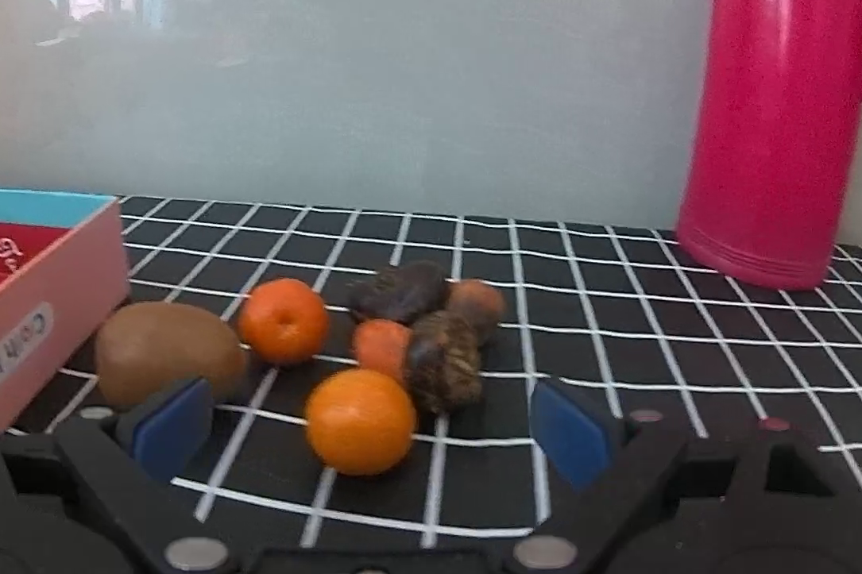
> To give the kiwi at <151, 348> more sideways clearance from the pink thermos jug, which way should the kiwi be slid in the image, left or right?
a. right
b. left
b.
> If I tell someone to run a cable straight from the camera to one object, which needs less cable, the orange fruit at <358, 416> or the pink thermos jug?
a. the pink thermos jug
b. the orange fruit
b.
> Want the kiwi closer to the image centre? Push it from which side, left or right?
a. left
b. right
a.
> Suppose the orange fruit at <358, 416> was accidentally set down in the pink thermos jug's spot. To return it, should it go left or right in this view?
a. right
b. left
b.
